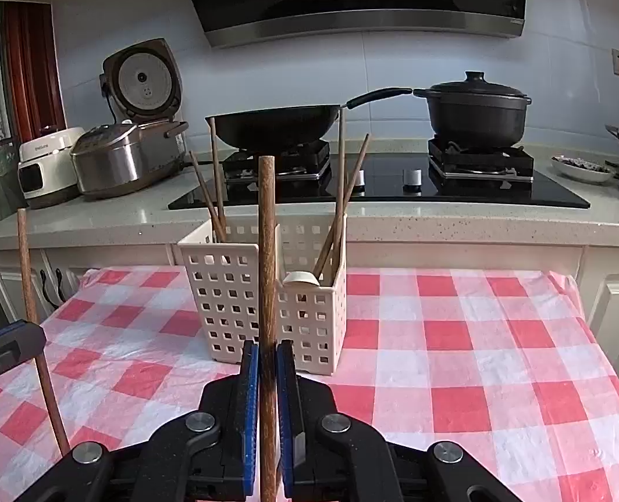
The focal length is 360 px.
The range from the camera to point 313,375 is 0.355 m.
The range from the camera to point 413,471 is 0.071 m.
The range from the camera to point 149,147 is 0.846 m.
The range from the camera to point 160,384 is 0.347 m.
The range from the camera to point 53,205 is 0.897 m.
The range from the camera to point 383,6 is 0.765 m.
